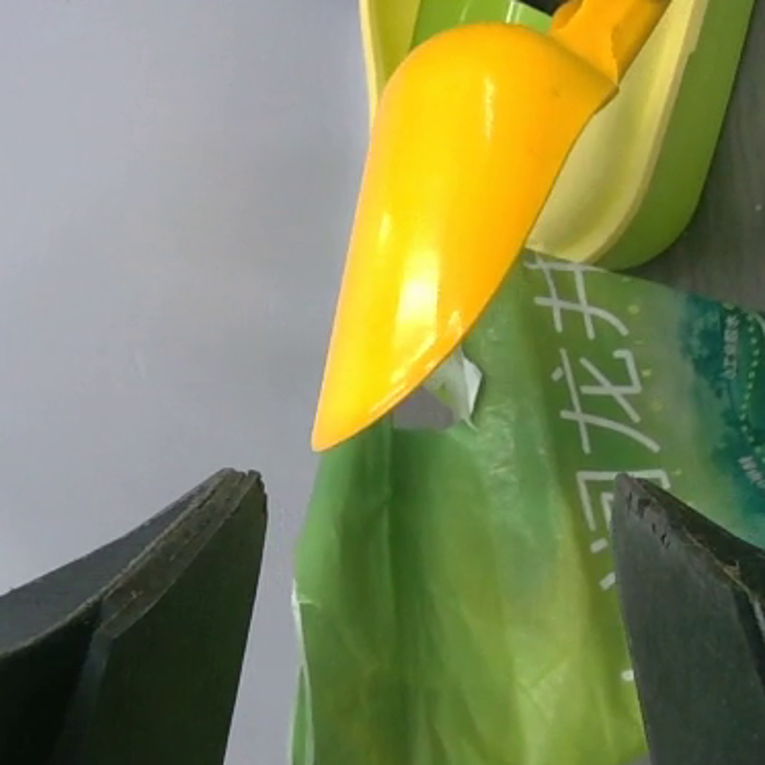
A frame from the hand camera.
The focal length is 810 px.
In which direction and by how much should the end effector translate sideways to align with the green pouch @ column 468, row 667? right: 0.8 cm
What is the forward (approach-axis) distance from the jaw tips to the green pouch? about 1.2 cm
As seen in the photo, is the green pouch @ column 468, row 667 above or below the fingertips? below
